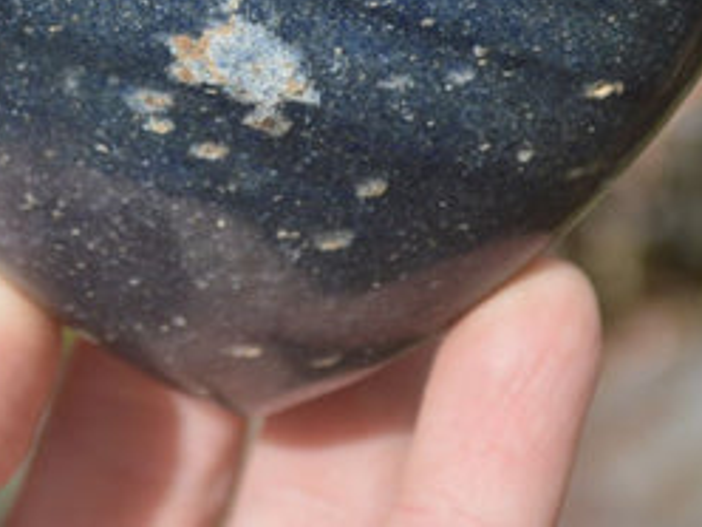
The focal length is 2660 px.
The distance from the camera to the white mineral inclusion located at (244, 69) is 0.242 m.
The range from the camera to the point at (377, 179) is 0.247 m.
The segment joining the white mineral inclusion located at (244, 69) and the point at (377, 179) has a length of 0.017 m.
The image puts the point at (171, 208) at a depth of 0.249 m.
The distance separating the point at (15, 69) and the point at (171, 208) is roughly 0.020 m.
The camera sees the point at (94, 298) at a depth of 0.260 m.
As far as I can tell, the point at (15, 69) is 0.246 m from the camera.
